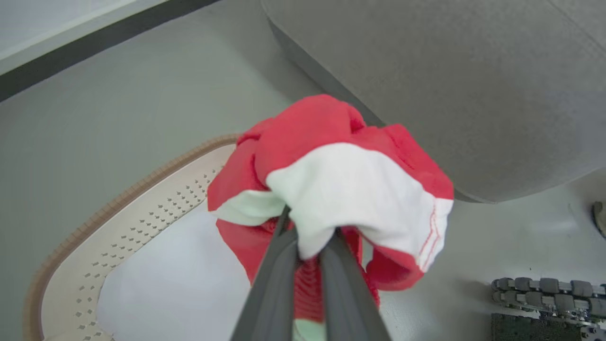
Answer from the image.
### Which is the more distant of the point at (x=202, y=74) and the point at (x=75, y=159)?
The point at (x=202, y=74)

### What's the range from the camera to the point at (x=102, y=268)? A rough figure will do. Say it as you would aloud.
Twenty-six centimetres

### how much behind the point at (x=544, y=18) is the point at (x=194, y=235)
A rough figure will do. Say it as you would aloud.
Twelve centimetres

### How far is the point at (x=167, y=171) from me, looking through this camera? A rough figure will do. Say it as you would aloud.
Twenty-six centimetres

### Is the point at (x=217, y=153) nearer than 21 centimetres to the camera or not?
No

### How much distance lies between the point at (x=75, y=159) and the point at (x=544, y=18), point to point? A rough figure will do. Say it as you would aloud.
Sixty-six centimetres

